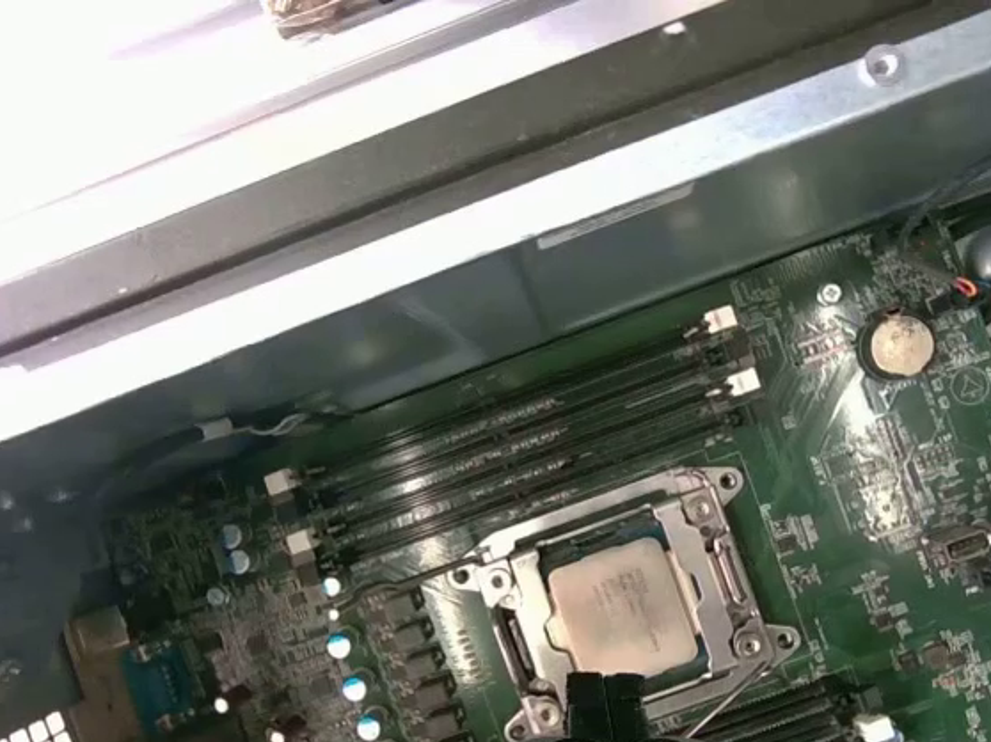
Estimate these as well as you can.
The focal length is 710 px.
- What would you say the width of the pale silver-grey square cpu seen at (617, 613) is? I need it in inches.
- Roughly 1.6 in.
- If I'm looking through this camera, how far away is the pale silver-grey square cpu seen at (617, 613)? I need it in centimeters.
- Roughly 22.6 cm.
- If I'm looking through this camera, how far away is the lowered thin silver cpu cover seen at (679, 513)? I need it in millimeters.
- Roughly 226 mm.
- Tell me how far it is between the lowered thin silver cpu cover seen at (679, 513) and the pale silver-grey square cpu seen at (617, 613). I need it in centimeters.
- Roughly 3.8 cm.
